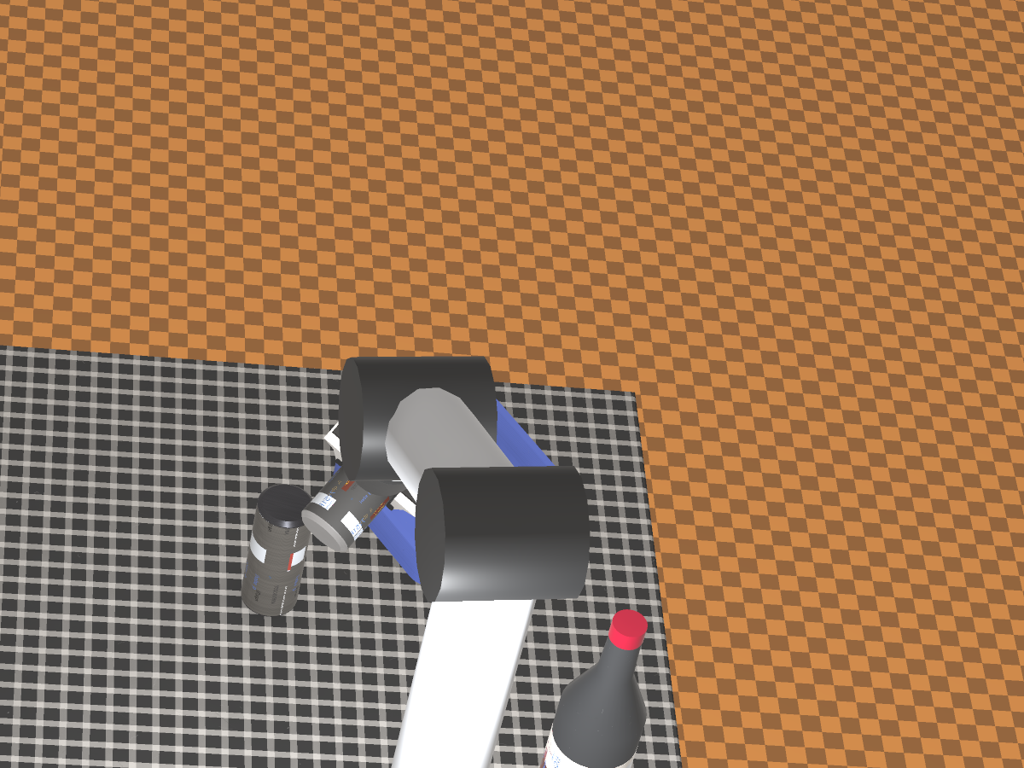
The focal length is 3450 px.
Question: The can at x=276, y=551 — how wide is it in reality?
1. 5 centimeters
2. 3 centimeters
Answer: 1. 5 centimeters

